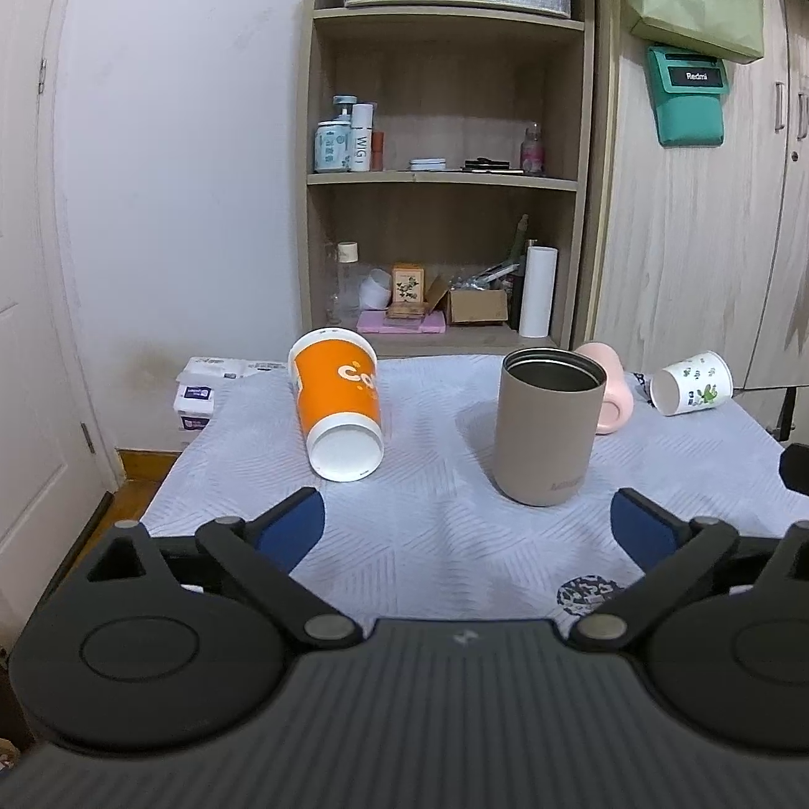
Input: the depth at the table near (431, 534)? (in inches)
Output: ~11.9 in
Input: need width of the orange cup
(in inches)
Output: ~2.7 in
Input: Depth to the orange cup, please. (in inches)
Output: ~13.3 in
